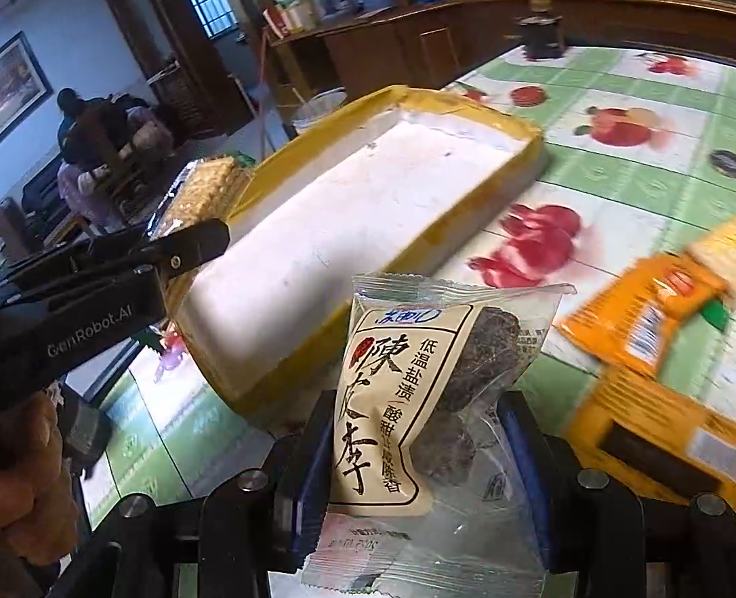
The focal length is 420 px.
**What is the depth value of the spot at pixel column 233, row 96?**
132.5 inches.

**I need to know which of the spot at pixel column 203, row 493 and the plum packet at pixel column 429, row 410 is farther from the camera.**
The spot at pixel column 203, row 493.

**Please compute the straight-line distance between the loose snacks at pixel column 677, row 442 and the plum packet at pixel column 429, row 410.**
4.5 inches.

